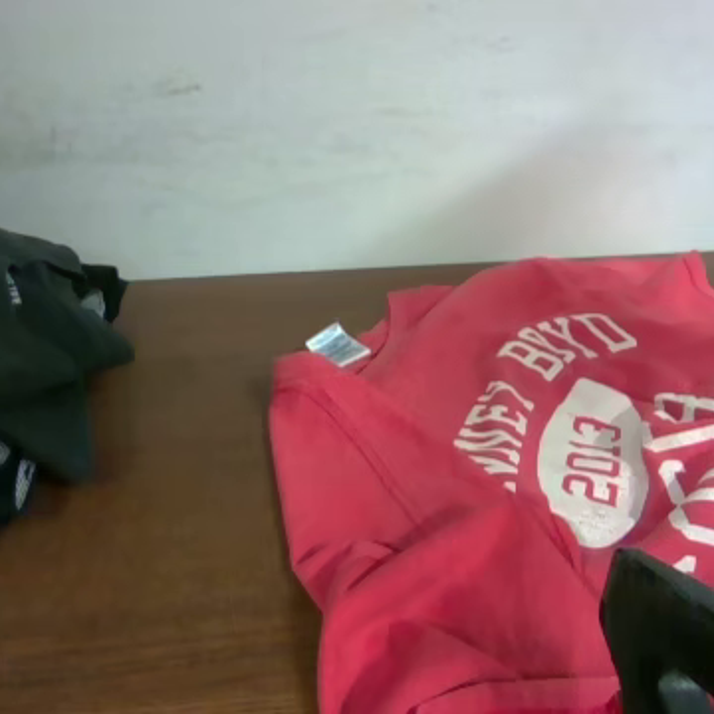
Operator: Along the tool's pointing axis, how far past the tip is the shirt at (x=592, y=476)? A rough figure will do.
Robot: 22 centimeters.
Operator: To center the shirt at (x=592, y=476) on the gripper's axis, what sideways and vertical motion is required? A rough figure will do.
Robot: Right 17 centimeters, then down 15 centimeters.
